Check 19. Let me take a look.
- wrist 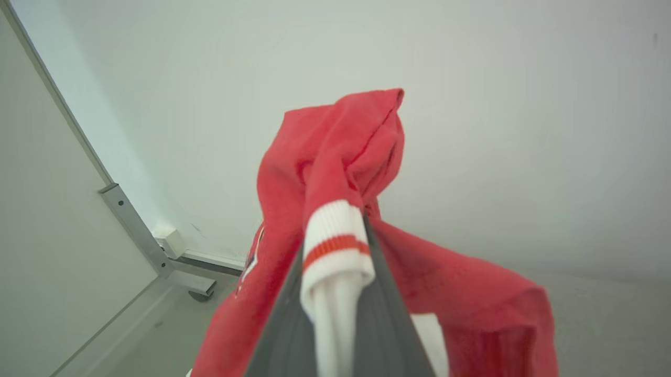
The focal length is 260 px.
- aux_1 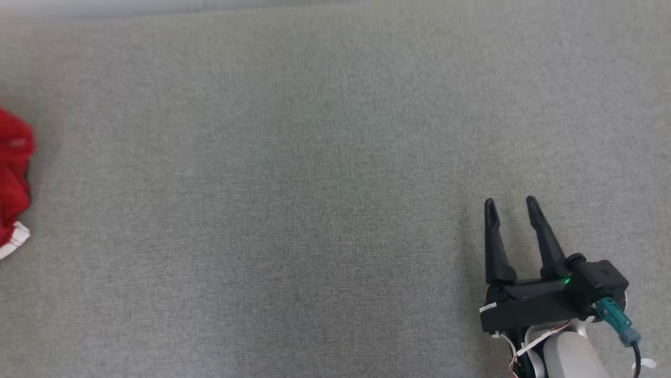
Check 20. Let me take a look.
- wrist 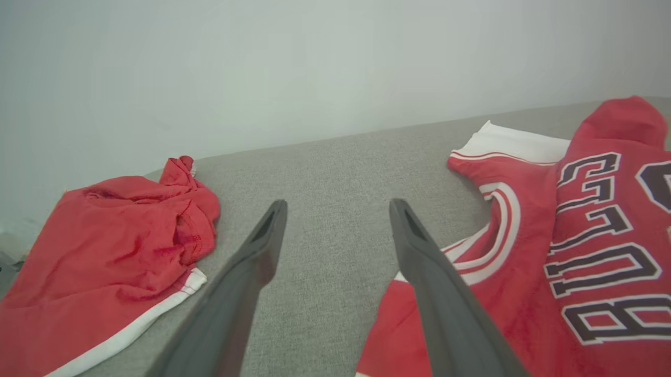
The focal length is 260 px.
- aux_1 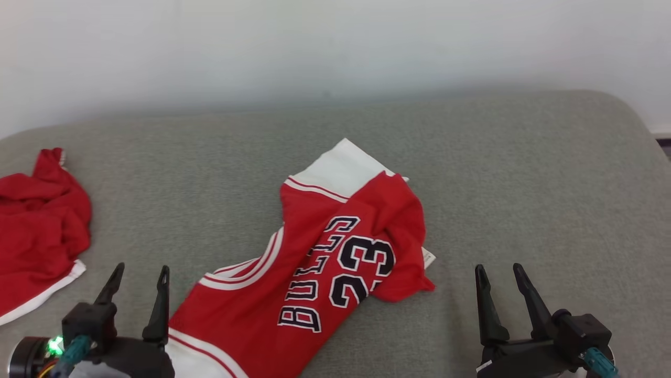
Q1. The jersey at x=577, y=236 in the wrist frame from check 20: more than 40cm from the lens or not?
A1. no

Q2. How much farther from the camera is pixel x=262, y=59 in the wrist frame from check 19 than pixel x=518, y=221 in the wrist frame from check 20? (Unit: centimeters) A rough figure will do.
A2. 22cm

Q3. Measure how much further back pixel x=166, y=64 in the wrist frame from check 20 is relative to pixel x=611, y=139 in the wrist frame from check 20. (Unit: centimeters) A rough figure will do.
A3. 25cm

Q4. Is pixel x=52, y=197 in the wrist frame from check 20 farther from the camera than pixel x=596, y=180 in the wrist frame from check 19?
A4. yes

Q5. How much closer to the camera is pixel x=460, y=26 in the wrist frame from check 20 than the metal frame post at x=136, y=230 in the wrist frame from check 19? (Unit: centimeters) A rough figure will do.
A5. 19cm

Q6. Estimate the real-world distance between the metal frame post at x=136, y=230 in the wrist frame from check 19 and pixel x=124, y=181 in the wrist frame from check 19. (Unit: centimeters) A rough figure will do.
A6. 14cm

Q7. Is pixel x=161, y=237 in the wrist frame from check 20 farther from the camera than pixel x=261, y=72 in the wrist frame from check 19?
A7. no

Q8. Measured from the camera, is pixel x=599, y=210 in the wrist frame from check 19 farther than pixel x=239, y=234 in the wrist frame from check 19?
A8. no

